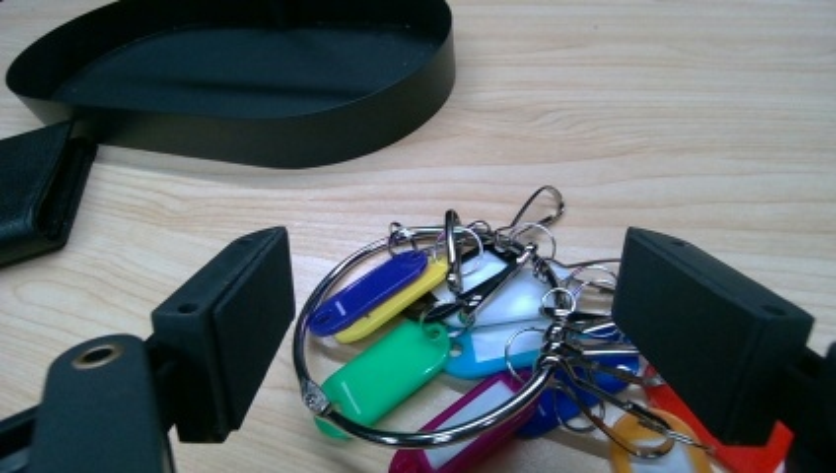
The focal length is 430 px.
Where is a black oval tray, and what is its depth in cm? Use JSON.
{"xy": [259, 83], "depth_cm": 27.3}
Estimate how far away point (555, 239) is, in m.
0.163
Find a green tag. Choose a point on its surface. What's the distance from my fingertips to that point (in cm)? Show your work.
Where the fingertips would meet: pixel (451, 261), depth ≈ 11.2 cm
Green tag: pixel (393, 369), depth ≈ 13.1 cm
Forward = object depth − fingertip depth = 13.1 − 11.2 = 1.9 cm
Right of the fingertips ≈ -1.6 cm
Down from the fingertips ≈ 3.4 cm
Distance = √(forward² + right² + down²) = √(1.9² + (-1.6)² + 3.4²) = 4.2 cm
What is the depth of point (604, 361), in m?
0.116
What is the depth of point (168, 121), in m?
0.212
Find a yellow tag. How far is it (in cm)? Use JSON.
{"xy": [369, 322], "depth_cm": 13.7}
